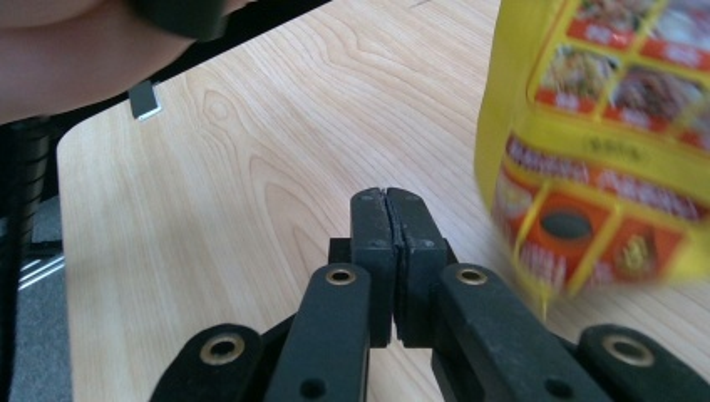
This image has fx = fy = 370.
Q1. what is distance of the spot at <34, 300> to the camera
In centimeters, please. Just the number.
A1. 102.1

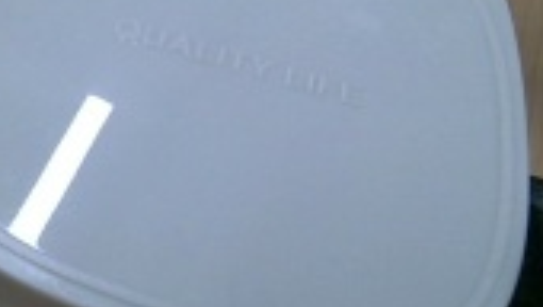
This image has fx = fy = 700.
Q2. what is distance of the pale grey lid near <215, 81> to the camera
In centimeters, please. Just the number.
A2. 7.8

